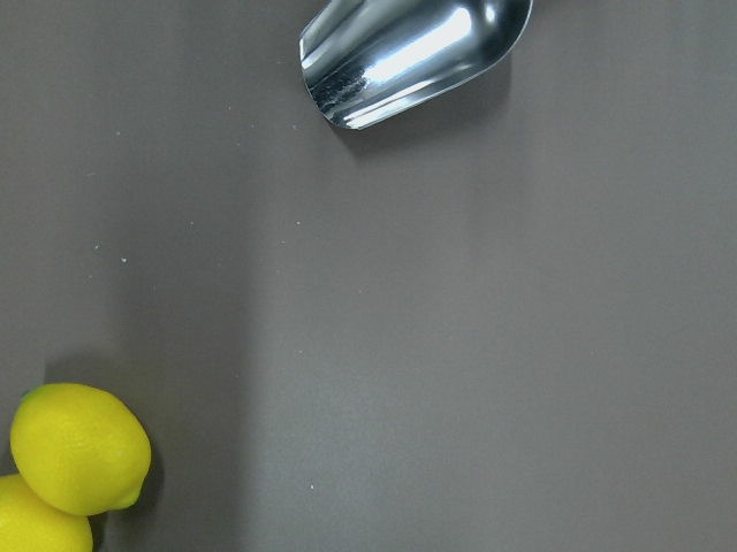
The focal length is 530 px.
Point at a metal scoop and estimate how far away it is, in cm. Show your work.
Location: (403, 59)
Endpoints: (301, 64), (495, 64)
Size in the image = 495 - 301 = 194 px
True size ≈ 12.1 cm
Distance = focal length * true size / size in the image = 530 * 12.1 / 194 = 33.1 cm
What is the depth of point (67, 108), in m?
0.35
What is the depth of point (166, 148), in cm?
35.3
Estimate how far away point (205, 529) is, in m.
0.37
